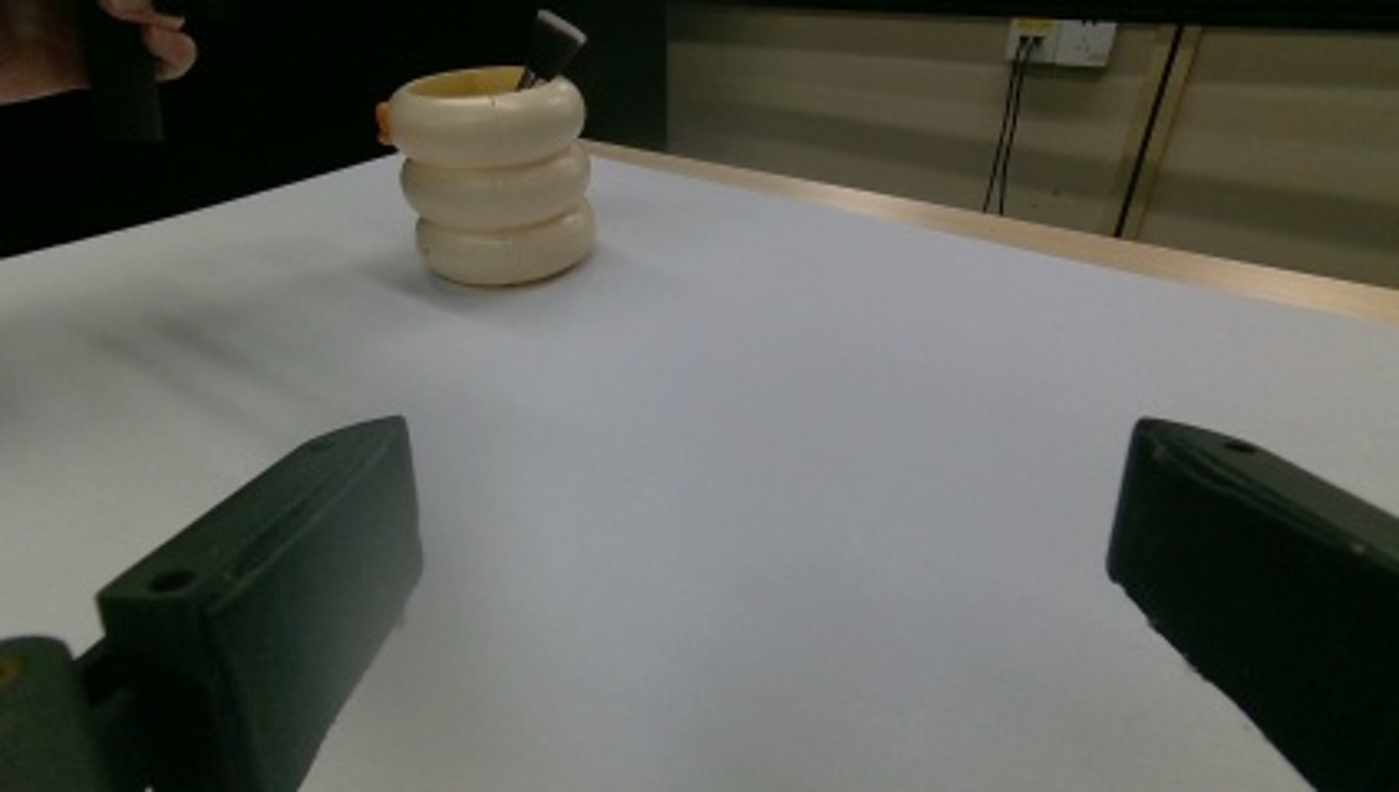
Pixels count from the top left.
[INFO] gripper opening for the holder: 0.10 meters.
[INFO] the holder depth: 0.36 meters.
